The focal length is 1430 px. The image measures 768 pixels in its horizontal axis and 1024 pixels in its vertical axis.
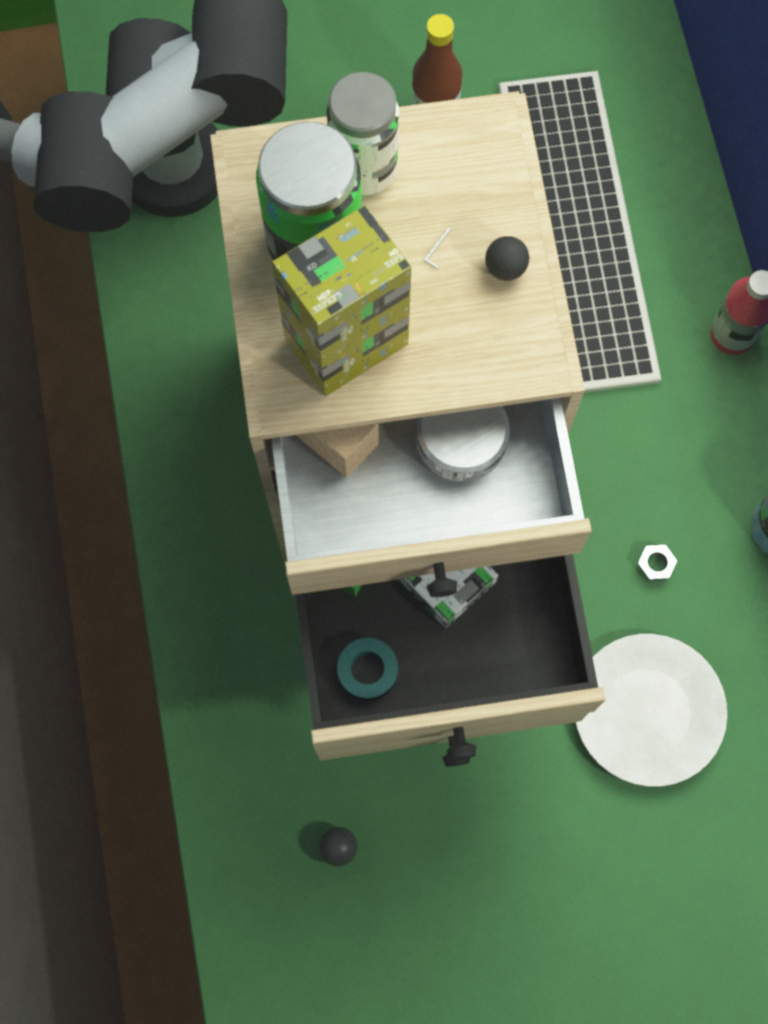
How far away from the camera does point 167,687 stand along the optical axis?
1639 mm

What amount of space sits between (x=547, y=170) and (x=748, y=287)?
0.326m

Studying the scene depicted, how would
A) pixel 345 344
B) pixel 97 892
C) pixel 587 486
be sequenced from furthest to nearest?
pixel 97 892
pixel 587 486
pixel 345 344

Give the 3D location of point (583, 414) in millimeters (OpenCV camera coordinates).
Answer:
(242, -118, 1732)

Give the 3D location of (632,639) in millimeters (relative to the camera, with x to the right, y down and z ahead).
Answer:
(284, 146, 1631)

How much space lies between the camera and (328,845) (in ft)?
5.083

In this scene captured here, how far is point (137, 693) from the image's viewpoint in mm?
2368

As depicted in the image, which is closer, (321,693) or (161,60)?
(321,693)

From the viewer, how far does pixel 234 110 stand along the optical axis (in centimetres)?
159.0

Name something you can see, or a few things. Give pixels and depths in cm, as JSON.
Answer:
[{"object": "keyboard", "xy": [590, 230], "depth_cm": 178.3}, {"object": "box", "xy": [344, 299], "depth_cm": 111.0}]

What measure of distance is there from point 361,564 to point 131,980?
1.285 metres

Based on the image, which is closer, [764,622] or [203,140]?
[764,622]

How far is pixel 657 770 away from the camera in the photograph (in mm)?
1598

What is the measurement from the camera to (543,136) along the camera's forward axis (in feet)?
5.971

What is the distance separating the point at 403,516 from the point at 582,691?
0.227 metres

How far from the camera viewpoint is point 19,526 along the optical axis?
2113 millimetres

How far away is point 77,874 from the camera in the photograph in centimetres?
206.9

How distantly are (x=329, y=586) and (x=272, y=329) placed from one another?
0.236 metres
